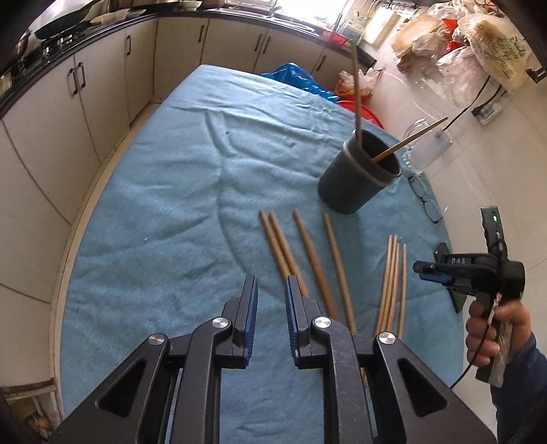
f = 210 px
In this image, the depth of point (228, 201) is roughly 9.4 inches.
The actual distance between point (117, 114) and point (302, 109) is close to 44.3 inches.
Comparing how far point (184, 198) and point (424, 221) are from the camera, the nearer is point (184, 198).
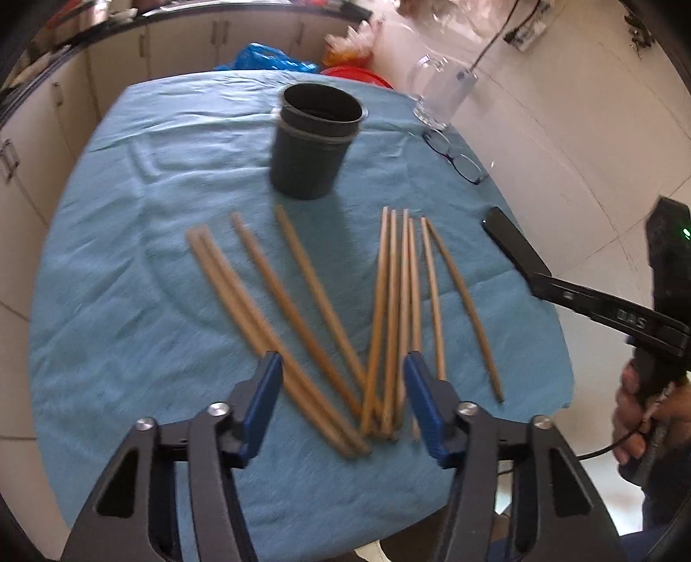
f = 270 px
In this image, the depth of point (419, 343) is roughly 9.5 inches.
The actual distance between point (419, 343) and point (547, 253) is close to 18.5 inches.
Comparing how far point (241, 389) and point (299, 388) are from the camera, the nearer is point (241, 389).
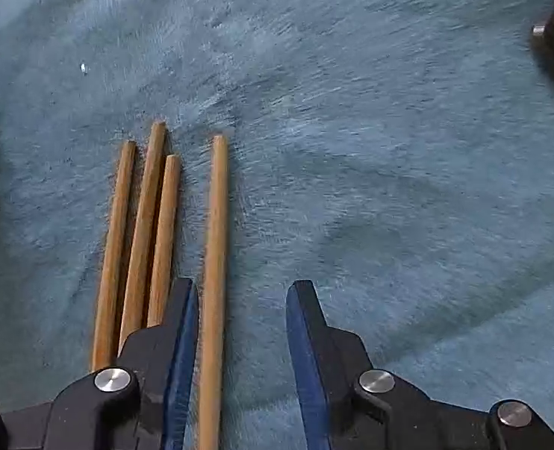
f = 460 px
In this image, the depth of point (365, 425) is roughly 3.0 inches.
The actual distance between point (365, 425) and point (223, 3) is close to 6.1 inches.
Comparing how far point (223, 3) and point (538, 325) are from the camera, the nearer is point (538, 325).
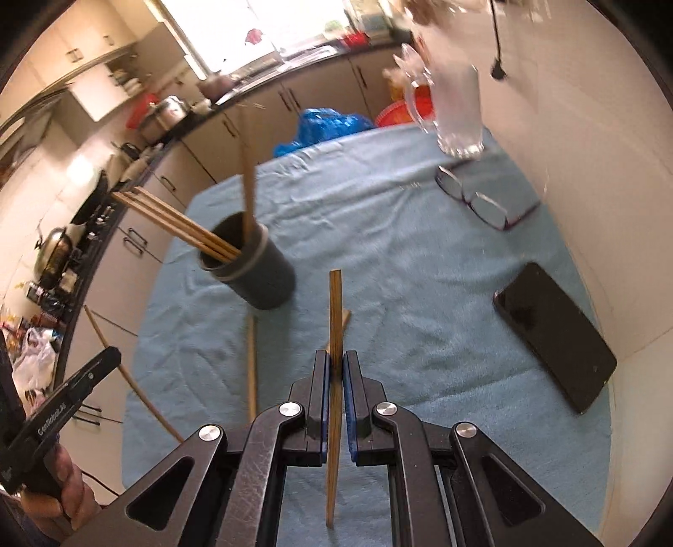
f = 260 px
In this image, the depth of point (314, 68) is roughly 36.3 inches.
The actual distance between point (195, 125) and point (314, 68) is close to 29.8 inches.
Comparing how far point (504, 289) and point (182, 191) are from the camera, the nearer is point (504, 289).
